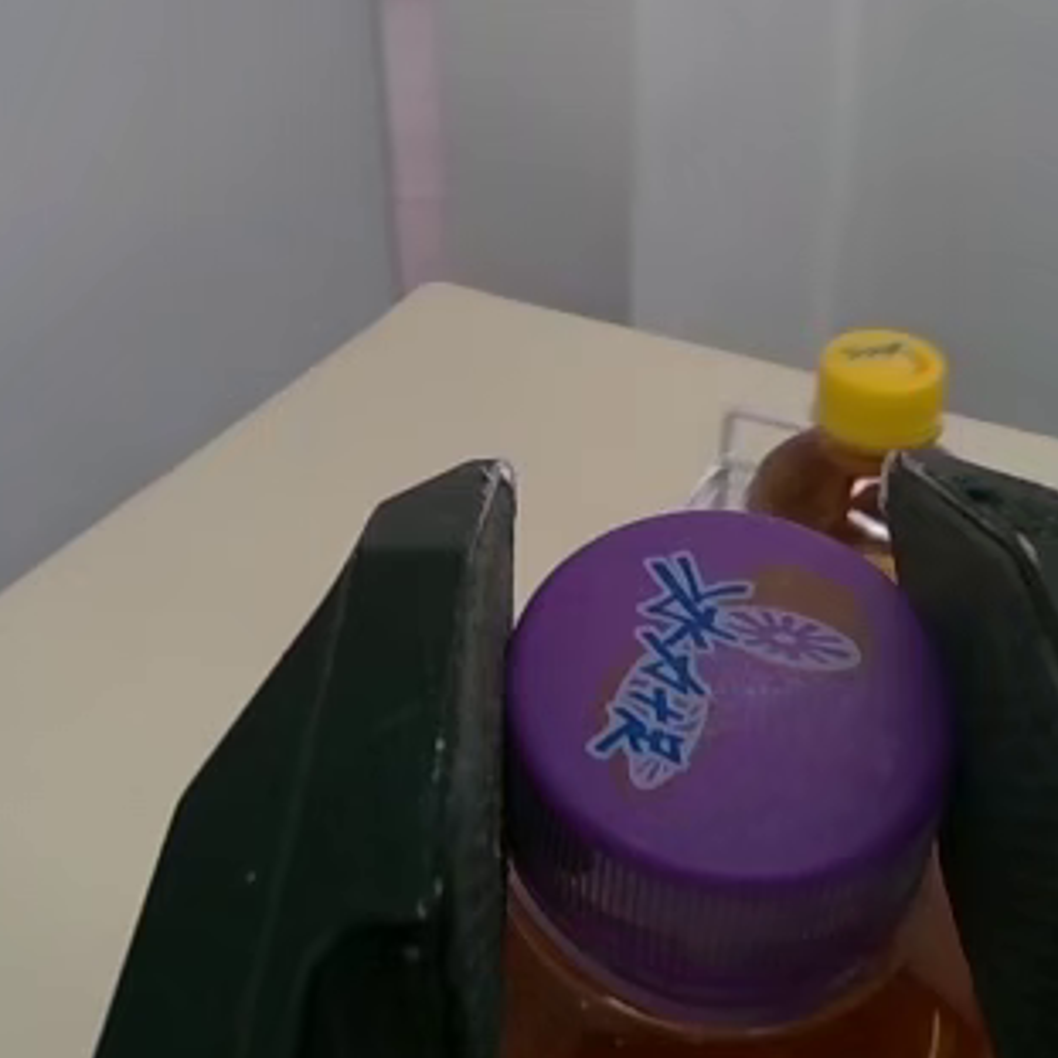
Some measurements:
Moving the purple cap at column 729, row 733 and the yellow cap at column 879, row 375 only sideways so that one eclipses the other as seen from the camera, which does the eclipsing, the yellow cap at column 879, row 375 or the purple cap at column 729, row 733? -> the purple cap
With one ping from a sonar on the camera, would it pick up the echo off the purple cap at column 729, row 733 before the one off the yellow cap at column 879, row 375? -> yes
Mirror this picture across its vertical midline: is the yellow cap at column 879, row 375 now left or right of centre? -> left
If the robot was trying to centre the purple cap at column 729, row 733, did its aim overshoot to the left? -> yes
